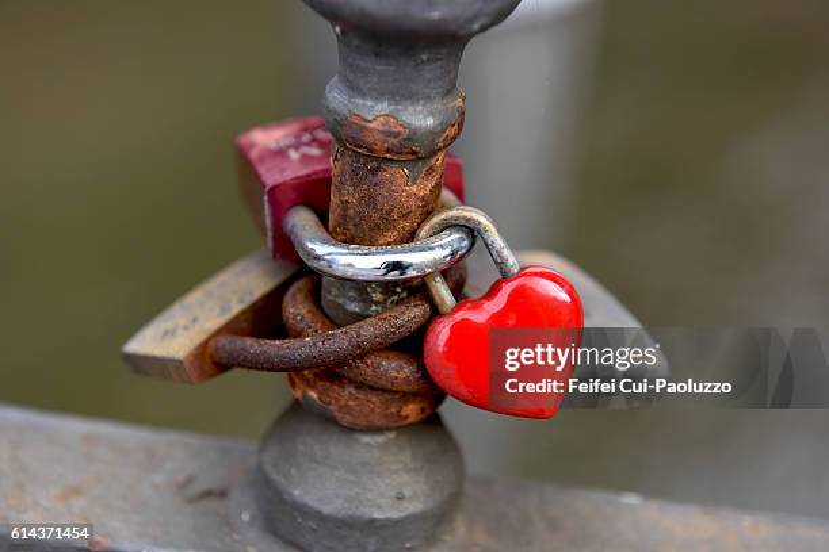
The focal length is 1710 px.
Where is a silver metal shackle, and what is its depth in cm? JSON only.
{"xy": [375, 256], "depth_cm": 29.5}
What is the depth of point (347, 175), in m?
0.301
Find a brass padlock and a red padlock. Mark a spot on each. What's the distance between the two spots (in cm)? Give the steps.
Brass padlock: pixel (211, 318), depth ≈ 33.4 cm
Red padlock: pixel (295, 176), depth ≈ 32.0 cm
Difference across the image ≈ 3.2 cm
Depth difference = 33.4 - 32.0 = 1.4 cm
Total distance = sqrt(difference across the image^2 + depth difference^2) = sqrt(3.2^2 + 1.4^2) = 3.5 cm
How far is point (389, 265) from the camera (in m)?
0.295
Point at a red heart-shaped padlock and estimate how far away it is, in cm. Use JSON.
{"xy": [496, 311], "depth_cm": 30.3}
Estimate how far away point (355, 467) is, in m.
0.328
